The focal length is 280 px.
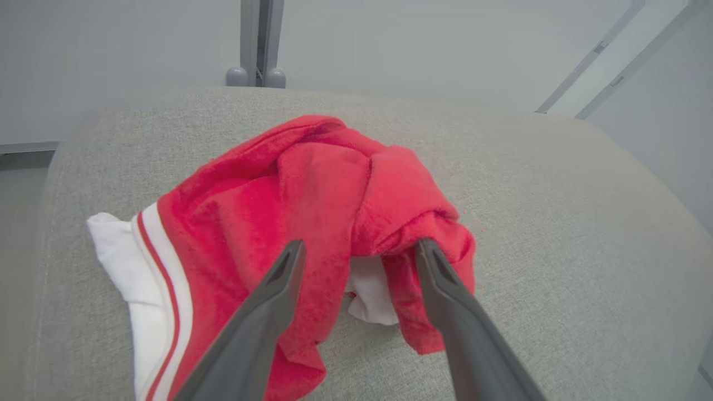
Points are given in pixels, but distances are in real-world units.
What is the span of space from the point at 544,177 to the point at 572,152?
0.444ft

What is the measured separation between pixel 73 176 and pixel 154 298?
0.395 feet

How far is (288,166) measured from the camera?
0.531 ft

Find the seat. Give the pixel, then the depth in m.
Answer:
(557, 195), 0.333 m

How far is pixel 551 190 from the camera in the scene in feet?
1.10

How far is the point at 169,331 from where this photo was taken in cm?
13.8

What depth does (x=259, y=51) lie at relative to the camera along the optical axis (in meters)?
0.57

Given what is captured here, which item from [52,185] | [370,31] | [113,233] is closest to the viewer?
[113,233]

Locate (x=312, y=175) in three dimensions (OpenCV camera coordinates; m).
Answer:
(-0.022, -0.012, 0.145)

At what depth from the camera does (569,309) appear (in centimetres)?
23.2

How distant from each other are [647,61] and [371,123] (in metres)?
0.97

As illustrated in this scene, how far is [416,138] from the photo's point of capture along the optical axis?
0.31 metres

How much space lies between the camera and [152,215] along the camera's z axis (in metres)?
0.16

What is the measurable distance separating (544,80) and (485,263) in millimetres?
1161

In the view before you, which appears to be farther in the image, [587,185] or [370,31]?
[370,31]

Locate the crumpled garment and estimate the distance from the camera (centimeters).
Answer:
[311, 184], 14.3 centimeters

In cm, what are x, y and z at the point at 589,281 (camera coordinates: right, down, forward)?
(23.2, 8.2, 26.1)

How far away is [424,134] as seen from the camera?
1.055ft

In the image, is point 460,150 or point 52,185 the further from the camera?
point 460,150
